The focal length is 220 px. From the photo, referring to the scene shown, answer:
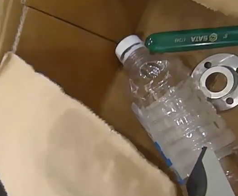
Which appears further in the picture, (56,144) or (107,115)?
(107,115)

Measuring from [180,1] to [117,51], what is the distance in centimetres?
8.4

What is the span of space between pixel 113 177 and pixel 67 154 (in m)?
0.04

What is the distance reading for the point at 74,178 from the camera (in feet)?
0.43

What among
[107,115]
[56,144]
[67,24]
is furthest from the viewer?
[107,115]

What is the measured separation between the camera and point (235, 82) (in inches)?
9.05

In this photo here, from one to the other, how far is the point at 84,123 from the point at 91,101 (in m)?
0.17

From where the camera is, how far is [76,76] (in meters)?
0.26

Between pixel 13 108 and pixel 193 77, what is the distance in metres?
0.18

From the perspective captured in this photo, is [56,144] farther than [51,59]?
No

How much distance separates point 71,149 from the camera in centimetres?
13.4

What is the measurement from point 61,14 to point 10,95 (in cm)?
9.0

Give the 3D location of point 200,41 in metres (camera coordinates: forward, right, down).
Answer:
(0.240, 0.081, -0.055)

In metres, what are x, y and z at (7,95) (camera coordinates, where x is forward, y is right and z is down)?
(0.174, -0.093, -0.003)

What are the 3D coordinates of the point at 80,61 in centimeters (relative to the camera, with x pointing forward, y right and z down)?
(25.3, -4.3, -4.0)

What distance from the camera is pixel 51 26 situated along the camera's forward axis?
20.9 cm

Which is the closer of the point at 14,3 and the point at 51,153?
the point at 51,153

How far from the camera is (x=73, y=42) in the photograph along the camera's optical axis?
0.767 ft

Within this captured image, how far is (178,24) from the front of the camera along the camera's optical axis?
0.26 meters

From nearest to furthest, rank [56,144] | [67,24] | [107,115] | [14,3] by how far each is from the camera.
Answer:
[56,144]
[14,3]
[67,24]
[107,115]

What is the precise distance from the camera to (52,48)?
0.721 feet

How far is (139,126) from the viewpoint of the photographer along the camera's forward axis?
0.28m
